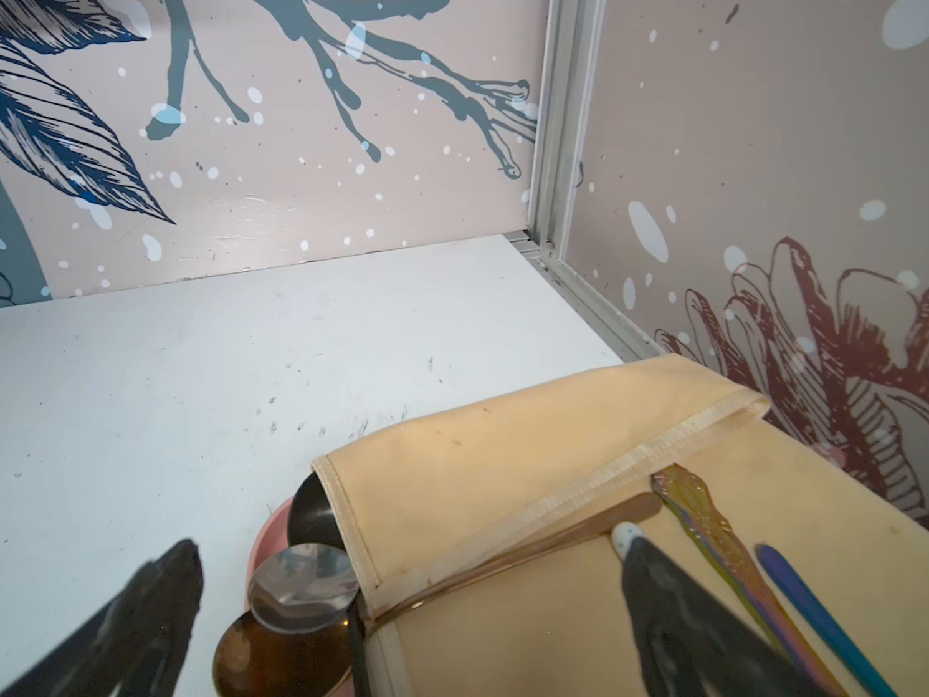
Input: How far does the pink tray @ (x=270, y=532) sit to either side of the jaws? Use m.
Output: 0.067 m to the left.
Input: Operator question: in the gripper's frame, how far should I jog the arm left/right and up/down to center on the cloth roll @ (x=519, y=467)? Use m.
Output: 0.058 m to the right, 0.076 m down.
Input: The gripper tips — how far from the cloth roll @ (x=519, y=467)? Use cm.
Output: 14.0 cm.
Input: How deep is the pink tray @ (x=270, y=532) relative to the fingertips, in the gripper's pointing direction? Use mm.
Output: 75 mm.
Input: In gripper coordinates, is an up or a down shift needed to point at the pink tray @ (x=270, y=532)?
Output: Down.
